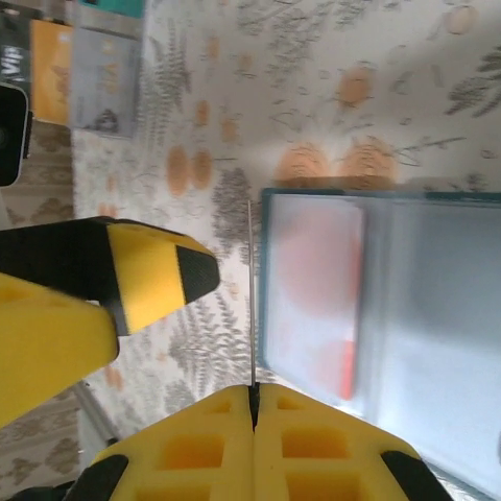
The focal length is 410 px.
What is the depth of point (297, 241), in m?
0.21
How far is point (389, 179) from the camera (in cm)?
16.9
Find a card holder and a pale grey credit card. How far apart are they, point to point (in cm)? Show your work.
Card holder: at (446, 324), depth ~ 14.5 cm
Pale grey credit card: at (104, 65), depth ~ 37.1 cm
Gap in the image plane ~ 28.2 cm
Depth gap = 37.1 - 14.5 = 22.6 cm
Total distance = sqrt(gap in the image plane**2 + depth gap**2) = sqrt(28.2**2 + 22.6**2) = 36.1 cm
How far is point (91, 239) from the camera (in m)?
0.20
